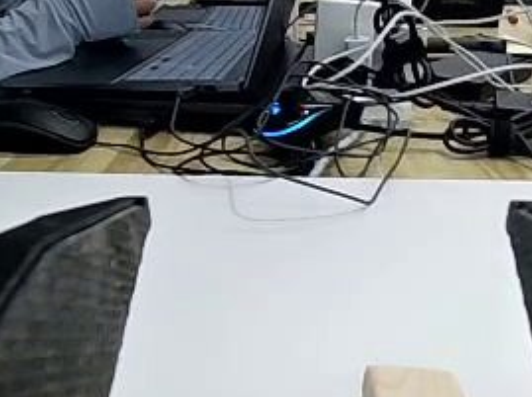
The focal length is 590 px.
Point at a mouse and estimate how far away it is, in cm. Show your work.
Location: (22, 125)
Edges: (30, 99), (30, 153)
Size in pixels = 153 - 99 = 54 px
Actual size ~ 4.6 cm
Depth = focal length * actual size / size in pixels = 590 * 4.6 / 54 = 50.3 cm
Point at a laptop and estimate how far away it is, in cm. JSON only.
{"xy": [206, 64], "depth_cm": 64.9}
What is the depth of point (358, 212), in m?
0.411
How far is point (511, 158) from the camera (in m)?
0.530
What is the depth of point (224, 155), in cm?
50.2
